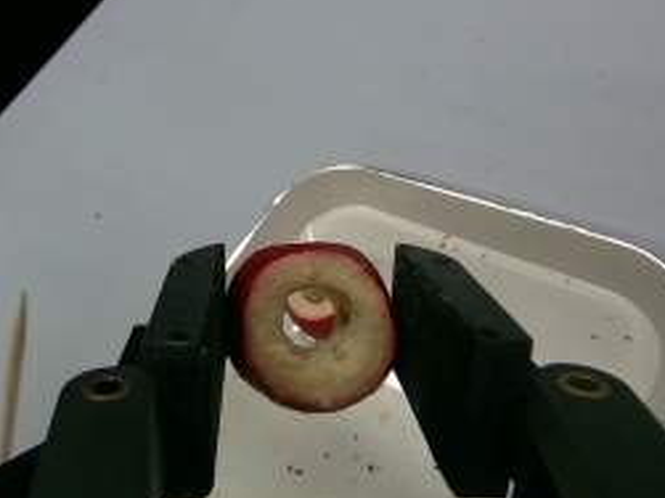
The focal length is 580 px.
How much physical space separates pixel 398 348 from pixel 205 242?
187 millimetres

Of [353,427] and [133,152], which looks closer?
[353,427]

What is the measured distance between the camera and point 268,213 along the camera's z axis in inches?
9.25

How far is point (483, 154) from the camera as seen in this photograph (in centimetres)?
23.2

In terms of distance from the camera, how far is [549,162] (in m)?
0.22

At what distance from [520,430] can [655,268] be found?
113 mm

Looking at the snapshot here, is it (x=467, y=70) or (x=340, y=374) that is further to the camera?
(x=467, y=70)

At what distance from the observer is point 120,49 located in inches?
16.52

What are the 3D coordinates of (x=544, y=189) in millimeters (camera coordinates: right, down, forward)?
(74, -21, 214)

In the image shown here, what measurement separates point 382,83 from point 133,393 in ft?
0.78

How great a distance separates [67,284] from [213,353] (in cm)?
25.1

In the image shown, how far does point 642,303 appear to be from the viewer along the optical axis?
0.573ft

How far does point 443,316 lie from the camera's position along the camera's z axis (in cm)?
8.1

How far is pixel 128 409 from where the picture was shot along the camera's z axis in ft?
0.20

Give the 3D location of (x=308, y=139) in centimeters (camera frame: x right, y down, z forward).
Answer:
(-1.2, -5.3, 27.8)

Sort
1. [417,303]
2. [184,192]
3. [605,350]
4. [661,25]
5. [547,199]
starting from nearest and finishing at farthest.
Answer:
[417,303] → [605,350] → [547,199] → [661,25] → [184,192]

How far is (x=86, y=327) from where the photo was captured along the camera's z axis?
0.885 feet

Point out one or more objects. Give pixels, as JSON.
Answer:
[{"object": "cored fruit ring", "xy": [311, 327]}]
